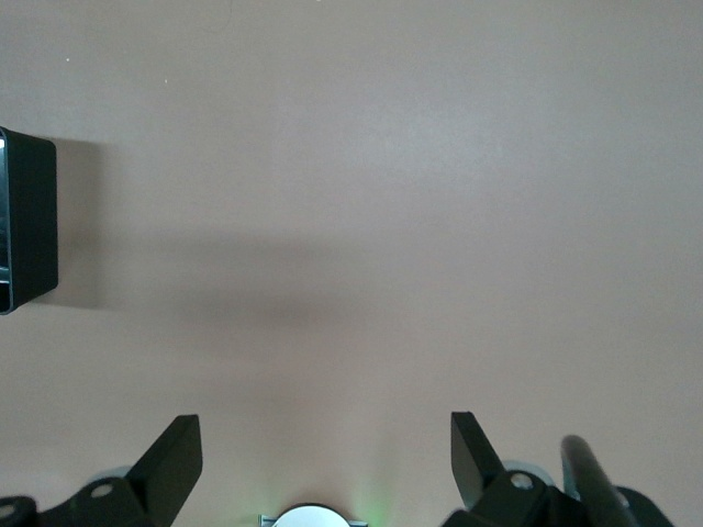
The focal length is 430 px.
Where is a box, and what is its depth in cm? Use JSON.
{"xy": [29, 220], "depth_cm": 56.1}
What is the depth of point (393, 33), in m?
0.58
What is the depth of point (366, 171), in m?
0.62
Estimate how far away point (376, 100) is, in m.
0.60
